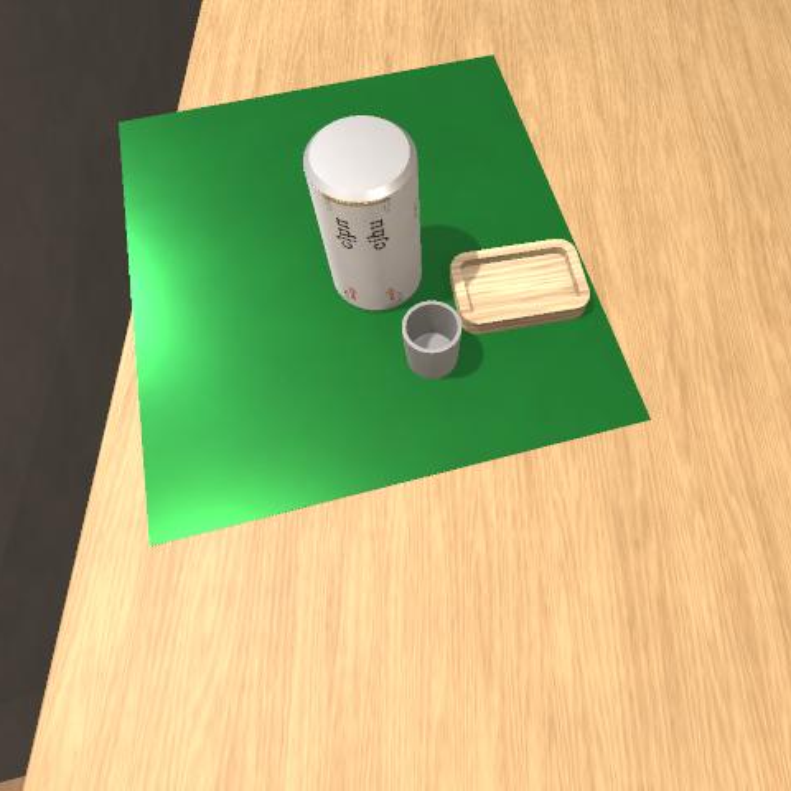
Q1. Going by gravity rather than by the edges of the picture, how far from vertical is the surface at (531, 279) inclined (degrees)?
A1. 90 degrees.

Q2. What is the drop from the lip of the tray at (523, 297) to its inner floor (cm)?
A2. 0.8 centimeters.

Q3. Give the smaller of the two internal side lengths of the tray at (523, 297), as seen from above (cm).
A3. 4.7 centimeters.

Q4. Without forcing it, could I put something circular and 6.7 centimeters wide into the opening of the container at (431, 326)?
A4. No.

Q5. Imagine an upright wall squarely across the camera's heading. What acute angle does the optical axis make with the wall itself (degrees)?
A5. 24 degrees.

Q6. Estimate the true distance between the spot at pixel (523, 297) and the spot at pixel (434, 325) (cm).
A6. 7.1 centimeters.

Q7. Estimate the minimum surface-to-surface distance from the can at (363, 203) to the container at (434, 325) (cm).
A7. 2.7 centimeters.

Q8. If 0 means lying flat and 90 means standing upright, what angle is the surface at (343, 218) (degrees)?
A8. 90 degrees.

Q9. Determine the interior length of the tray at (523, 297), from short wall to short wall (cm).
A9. 8.0 centimeters.

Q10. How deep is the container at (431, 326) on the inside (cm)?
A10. 3.6 centimeters.

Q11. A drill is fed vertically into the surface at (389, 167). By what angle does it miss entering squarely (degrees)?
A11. 0 degrees.

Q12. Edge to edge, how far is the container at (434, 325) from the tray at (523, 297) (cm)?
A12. 1.4 centimeters.

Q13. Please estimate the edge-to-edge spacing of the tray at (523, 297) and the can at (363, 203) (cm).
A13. 2.2 centimeters.

